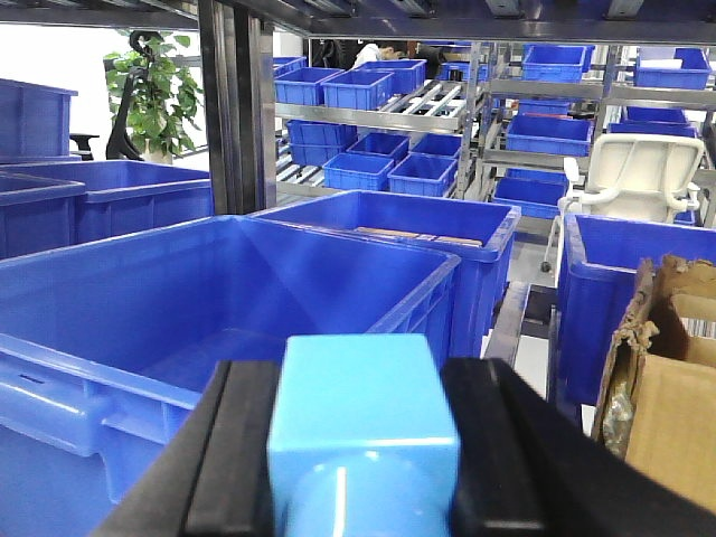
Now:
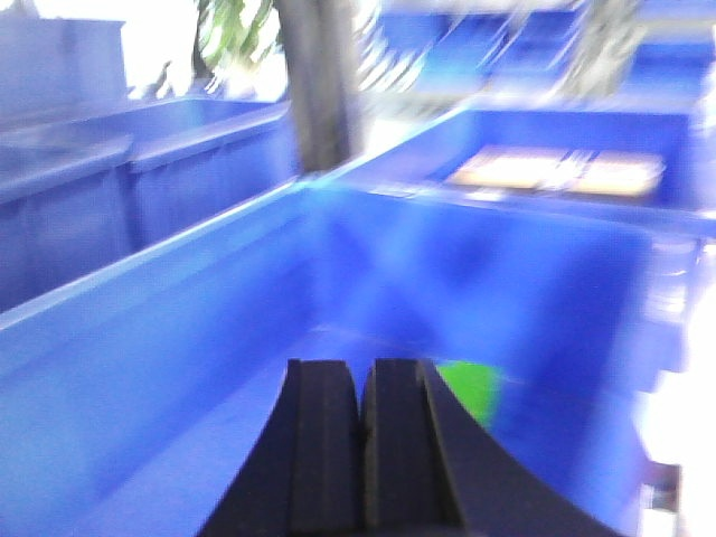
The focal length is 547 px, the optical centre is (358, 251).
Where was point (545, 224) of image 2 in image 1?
[390, 249]
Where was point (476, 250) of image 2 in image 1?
[346, 267]
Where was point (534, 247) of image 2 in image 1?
[383, 265]
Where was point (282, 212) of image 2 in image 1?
[211, 232]
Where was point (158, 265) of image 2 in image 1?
[125, 247]
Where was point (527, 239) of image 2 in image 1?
[379, 259]
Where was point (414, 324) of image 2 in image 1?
[301, 325]
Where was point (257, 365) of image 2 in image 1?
[180, 345]
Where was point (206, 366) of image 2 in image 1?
[144, 332]
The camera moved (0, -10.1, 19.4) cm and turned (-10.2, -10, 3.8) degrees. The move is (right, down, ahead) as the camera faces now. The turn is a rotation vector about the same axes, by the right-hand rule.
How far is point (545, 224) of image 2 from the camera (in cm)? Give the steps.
Same point in image 1: (390, 249)
Lens distortion: small
Without the rotation = (390, 249) rotated by (10.2, 10, -3.8) degrees = (486, 143)
Parallax in y = 143 - 224 = -81 px
Pixels from centre = 143 - 251 = -108 px
Depth = (focal length * move down - pixels from centre * move ahead) / parallax = (547 * (-10.1) - (-108) * 19.4) / (-81) = (-5524.7 - (-2095.2)) / (-81) = -3429.5 / (-81) = 42.3 cm
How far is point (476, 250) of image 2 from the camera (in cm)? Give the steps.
Same point in image 1: (346, 267)
Lens distortion: small
Without the rotation = (346, 267) rotated by (10.2, 10, -3.8) degrees = (441, 166)
Parallax in y = 166 - 250 = -84 px
Pixels from centre = 166 - 251 = -85 px
Depth = (focal length * move down - pixels from centre * move ahead) / parallax = (547 * (-10.1) - (-85) * 19.4) / (-84) = (-5524.7 - (-1649)) / (-84) = -3875.7 / (-84) = 46.1 cm
